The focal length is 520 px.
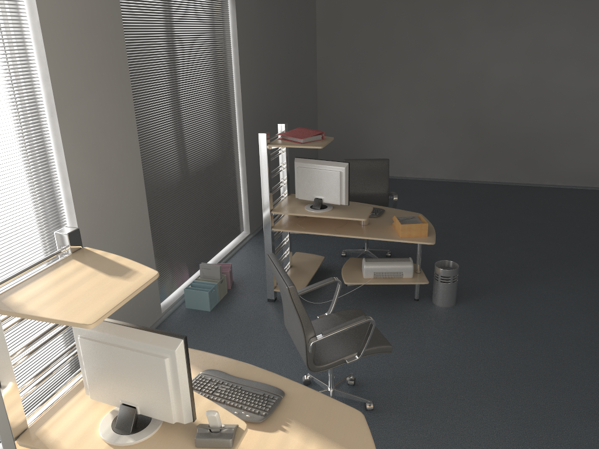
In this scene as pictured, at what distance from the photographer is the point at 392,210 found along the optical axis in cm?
492

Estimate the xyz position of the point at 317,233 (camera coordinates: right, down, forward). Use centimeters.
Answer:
(15, 8, 441)

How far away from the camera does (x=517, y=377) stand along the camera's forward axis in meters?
3.68

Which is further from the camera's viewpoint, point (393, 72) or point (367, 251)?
point (393, 72)

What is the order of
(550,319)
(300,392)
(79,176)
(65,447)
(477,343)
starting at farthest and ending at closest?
(550,319), (477,343), (79,176), (300,392), (65,447)

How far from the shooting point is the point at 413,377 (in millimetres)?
3708

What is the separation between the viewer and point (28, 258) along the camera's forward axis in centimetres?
317

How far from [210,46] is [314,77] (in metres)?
3.50

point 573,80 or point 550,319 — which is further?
point 573,80

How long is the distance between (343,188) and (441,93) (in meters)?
4.46

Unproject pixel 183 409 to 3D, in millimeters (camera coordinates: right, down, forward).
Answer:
(-436, 695, 1947)

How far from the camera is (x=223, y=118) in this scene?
5.54 m

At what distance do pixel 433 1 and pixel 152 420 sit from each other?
7374mm

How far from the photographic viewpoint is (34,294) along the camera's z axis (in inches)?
73.3

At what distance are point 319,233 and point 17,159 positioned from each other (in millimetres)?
2324

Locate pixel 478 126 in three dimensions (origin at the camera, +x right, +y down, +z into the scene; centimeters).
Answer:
(278, -152, 806)

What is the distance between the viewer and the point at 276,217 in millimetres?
4745

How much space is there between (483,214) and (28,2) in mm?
5713

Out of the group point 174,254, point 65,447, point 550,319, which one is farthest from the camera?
point 174,254

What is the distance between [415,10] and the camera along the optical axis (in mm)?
7772

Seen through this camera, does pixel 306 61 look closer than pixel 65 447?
No

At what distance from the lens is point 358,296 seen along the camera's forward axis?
487cm

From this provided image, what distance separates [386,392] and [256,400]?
1467mm
